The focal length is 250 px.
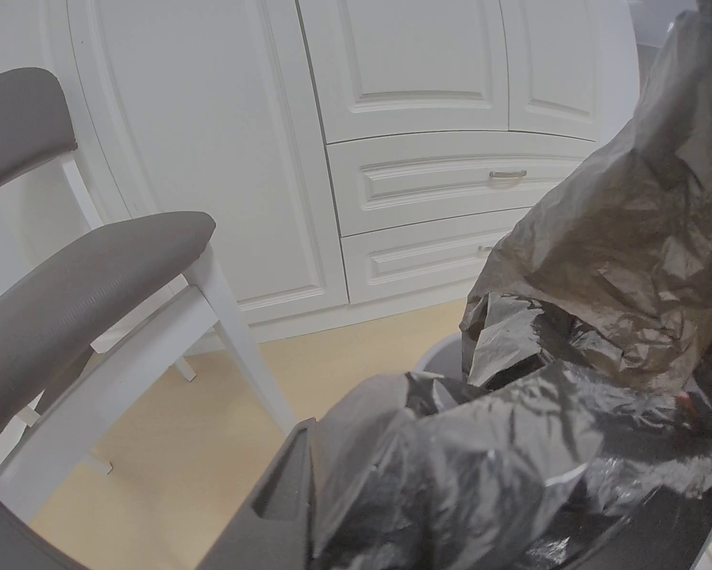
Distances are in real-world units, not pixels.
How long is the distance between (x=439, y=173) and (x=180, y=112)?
0.489 meters

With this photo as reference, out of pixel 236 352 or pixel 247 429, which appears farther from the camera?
pixel 247 429

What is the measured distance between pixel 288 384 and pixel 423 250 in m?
0.440

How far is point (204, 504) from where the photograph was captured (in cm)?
30.0

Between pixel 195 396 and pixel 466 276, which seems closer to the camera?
pixel 195 396

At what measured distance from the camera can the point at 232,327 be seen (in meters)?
0.217

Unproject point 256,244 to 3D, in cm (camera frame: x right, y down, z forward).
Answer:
(-19.8, -8.3, 47.3)

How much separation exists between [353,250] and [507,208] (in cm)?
39.9

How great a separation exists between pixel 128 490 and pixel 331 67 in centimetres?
90.6

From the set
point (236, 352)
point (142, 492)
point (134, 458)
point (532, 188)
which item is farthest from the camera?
point (532, 188)

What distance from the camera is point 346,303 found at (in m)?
0.617

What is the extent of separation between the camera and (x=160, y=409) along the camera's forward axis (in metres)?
0.459

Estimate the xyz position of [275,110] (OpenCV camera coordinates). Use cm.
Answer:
(-12.3, -29.1, 34.7)

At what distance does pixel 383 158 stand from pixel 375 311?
14.84 inches

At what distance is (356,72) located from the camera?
1.125 feet

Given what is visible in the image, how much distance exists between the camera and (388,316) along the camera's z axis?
683mm

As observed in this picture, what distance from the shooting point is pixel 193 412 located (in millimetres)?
461

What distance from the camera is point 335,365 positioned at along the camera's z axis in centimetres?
56.9

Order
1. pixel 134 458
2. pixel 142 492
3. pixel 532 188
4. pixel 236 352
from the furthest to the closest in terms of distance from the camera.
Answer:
pixel 532 188 > pixel 134 458 > pixel 142 492 > pixel 236 352

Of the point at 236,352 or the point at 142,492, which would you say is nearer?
the point at 236,352

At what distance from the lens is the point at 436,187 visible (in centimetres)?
49.5

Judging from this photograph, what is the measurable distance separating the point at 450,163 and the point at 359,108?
0.696 feet

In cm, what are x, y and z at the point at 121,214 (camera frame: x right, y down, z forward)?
(-45.6, -14.8, 35.0)
